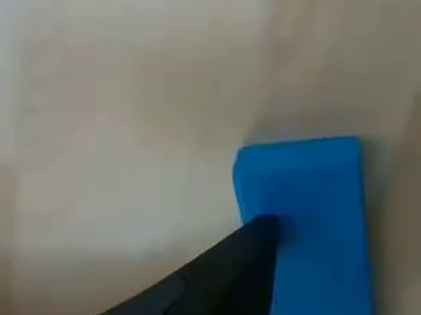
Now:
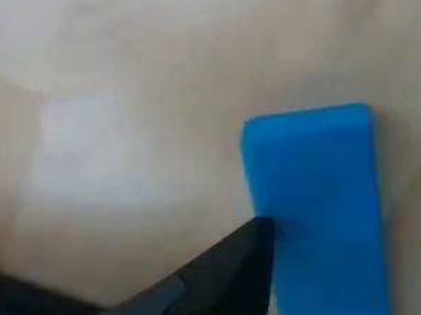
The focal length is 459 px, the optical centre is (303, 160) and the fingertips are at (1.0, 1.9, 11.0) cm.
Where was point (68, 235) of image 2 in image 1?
[61, 286]
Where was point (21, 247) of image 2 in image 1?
[22, 302]
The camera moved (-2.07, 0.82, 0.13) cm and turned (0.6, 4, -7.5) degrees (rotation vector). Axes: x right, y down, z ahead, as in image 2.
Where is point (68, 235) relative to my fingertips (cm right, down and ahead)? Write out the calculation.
Match in image 1: (61, 286)
Lens distortion: small
With the camera's turn undone = (61, 286) rotated by (-0.6, -4, 7.5) degrees = (2, 260)
Parallax in x = 2 - 68 = -66 px
Pixels from centre = 2 - 303 = -301 px
Depth = (focal length * move right - pixels from centre * move ahead) / parallax = (459 * (-2.07) - (-301) * 0.13) / (-66) = (-950.13 - (-39.13)) / (-66) = -911 / (-66) = 13.8 cm
Right of the camera = (x - centre x) * depth / focal length = (68 - 303) * 13.8 / 459 = -7.1 cm
Down from the camera = (y - centre y) * depth / focal length = (235 - 160) * 13.8 / 459 = 2.3 cm
Offset = (right, down, depth) - fingertips = (-7.1, 2.3, 13.8) - (1.0, 1.9, 11.0) = (-8.1, 0.4, 2.8) cm
Between the fingers? no
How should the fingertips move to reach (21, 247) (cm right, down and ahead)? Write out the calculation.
Match in image 1: (22, 302)
Lens distortion: small
With the camera's turn undone = (22, 302) rotated by (-0.6, -4, 7.5) degrees = (-43, 272)
Parallax in x = -43 - 21 = -64 px
Pixels from centre = -43 - 303 = -346 px
Depth = (focal length * move right - pixels from centre * move ahead) / parallax = (459 * (-2.07) - (-346) * 0.13) / (-64) = (-950.13 - (-44.98)) / (-64) = -905.15 / (-64) = 14.1 cm
Right of the camera = (x - centre x) * depth / focal length = (21 - 303) * 14.1 / 459 = -8.7 cm
Down from the camera = (y - centre y) * depth / focal length = (247 - 160) * 14.1 / 459 = 2.7 cm
Offset = (right, down, depth) - fingertips = (-8.7, 2.7, 14.1) - (1.0, 1.9, 11.0) = (-9.7, 0.8, 3.1) cm
Between the fingers? no
